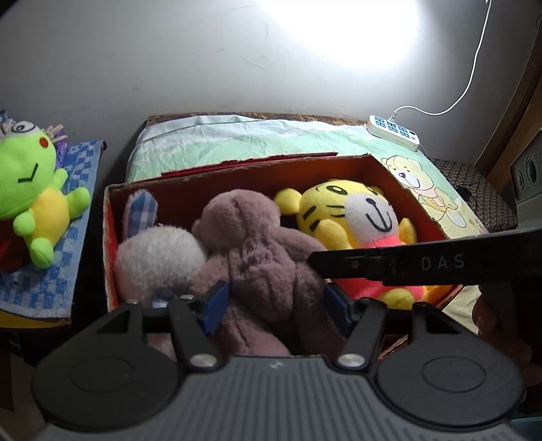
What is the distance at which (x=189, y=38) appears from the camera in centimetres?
41.6

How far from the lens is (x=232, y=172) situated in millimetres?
216

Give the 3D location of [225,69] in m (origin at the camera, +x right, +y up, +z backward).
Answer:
(-0.128, 0.371, -0.505)

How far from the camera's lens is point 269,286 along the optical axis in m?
0.152

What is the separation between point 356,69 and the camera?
0.601 m

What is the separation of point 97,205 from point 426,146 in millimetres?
1301

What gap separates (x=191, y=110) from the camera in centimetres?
55.3

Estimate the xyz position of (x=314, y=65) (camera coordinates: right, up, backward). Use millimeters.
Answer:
(93, 421, -564)

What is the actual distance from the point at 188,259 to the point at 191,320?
7.4cm

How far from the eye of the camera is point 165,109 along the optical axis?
525 millimetres

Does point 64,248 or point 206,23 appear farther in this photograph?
point 206,23

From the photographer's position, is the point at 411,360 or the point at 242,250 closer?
the point at 411,360

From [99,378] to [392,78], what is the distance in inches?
35.04

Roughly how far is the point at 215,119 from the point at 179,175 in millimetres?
372

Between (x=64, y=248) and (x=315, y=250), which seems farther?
(x=64, y=248)

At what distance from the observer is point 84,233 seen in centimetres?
29.0

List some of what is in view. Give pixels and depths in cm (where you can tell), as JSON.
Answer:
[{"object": "green frog", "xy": [30, 190]}, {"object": "yellow tiger", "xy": [356, 217], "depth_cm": 21.0}, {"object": "red box", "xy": [354, 168], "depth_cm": 29.1}, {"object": "mauve bear", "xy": [257, 251], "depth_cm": 16.7}, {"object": "checked cloth", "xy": [58, 265]}, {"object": "white plush", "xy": [159, 258], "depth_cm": 13.9}]

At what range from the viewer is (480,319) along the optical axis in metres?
0.110
